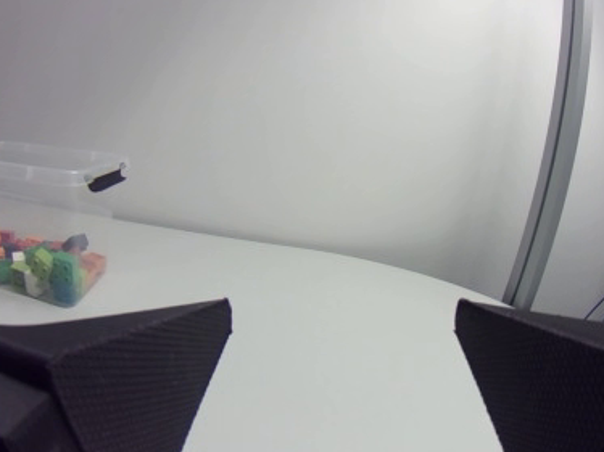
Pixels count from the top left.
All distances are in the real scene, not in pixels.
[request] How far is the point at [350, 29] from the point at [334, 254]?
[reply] Looks like 49.9 cm.
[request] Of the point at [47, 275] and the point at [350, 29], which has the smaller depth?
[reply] the point at [47, 275]
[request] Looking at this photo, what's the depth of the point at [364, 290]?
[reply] About 63.2 cm.
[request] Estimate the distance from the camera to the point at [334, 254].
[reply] 80.4 cm or so.
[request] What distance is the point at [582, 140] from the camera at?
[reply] 80.5 cm.
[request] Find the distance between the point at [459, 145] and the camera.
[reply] That's 79.5 cm.
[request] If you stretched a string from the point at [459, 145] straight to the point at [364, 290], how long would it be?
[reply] I'd say 43.3 cm.
